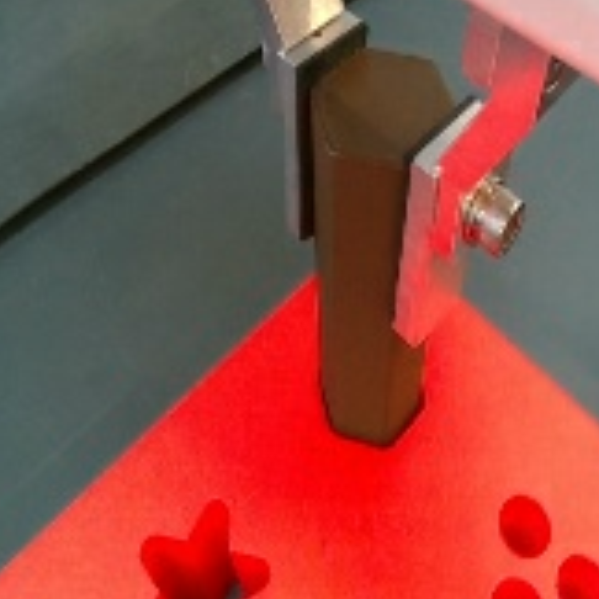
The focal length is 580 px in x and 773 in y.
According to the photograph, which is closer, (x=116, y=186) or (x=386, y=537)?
(x=386, y=537)

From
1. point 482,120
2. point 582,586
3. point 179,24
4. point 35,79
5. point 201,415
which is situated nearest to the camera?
point 482,120

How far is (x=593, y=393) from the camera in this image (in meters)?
0.238

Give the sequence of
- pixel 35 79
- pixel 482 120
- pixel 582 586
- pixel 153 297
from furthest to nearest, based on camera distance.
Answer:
pixel 35 79, pixel 153 297, pixel 582 586, pixel 482 120

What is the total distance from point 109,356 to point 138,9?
15.3 centimetres

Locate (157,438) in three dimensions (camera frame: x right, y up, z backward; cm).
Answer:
(-4.5, -3.3, -18.4)

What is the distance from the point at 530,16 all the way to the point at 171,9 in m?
0.301

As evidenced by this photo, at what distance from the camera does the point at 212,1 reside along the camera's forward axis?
1.149 ft

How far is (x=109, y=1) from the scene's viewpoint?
0.322m

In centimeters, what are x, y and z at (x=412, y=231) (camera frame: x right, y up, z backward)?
(2.3, 1.0, -12.0)

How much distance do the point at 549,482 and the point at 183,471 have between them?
0.366ft

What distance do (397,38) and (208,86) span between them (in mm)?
121

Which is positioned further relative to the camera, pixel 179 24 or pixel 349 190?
pixel 179 24

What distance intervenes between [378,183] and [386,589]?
86 millimetres

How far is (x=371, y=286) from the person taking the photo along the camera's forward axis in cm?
13.7

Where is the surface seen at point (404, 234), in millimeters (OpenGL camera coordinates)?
(22, 10, -123)

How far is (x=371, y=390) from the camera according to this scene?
0.160m

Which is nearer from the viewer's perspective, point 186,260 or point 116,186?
point 186,260

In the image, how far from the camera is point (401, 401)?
16.7cm

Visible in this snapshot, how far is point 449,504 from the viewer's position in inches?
6.54

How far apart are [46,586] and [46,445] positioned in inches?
3.47

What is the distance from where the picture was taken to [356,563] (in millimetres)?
159

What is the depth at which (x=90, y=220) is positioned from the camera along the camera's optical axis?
0.307 meters
